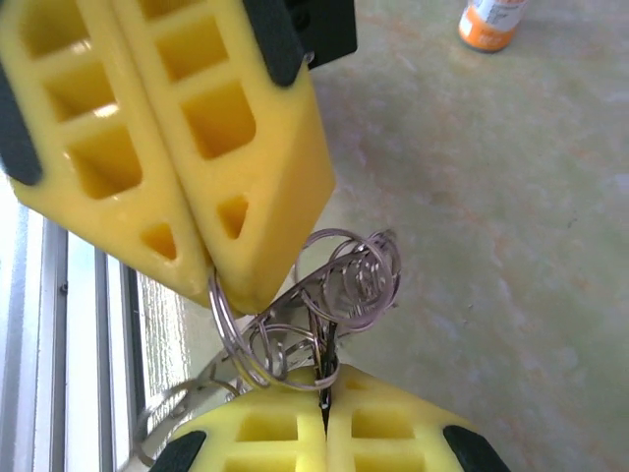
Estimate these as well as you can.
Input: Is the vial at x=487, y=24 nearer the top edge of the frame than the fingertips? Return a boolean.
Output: true
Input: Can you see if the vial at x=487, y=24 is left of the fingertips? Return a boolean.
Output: false
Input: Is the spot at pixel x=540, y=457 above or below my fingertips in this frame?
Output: below
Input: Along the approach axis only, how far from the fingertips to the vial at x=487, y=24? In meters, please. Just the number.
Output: 0.332
